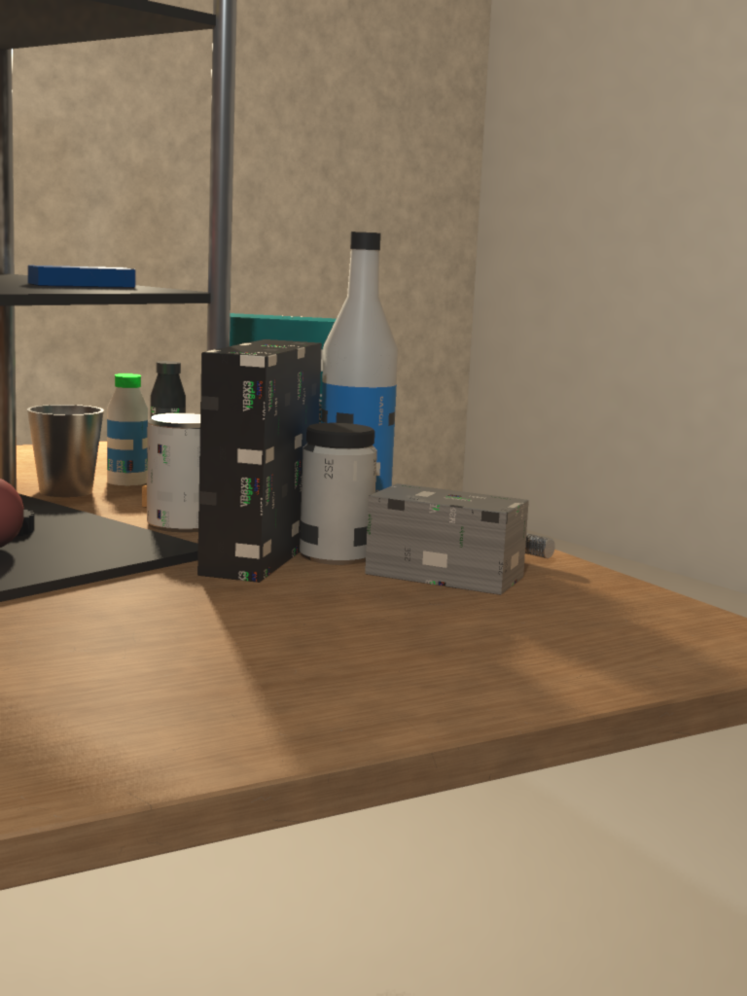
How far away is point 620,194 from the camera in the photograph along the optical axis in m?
4.528

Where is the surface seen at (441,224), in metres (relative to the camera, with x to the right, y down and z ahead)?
(0.264, -1.068, 5.005)

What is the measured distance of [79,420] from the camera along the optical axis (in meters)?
1.394

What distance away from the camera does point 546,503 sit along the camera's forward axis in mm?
4954

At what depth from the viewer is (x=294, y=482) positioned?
1180 mm

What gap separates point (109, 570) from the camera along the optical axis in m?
1.097

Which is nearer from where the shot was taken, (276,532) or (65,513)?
(276,532)

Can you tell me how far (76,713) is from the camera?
2.609ft

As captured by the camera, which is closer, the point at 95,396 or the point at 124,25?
the point at 124,25

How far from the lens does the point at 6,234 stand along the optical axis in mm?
1335

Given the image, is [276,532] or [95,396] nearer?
[276,532]

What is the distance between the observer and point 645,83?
14.423 feet

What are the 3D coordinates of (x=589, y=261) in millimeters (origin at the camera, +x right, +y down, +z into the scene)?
(787, -862, 4667)

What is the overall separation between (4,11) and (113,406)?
1.693 feet

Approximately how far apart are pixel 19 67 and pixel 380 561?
128.32 inches

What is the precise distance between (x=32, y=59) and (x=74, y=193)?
412mm

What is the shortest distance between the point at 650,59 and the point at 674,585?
5.866 ft

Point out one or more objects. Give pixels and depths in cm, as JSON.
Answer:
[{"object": "box", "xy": [254, 454], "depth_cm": 108.8}, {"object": "block", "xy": [81, 276], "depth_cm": 113.8}]
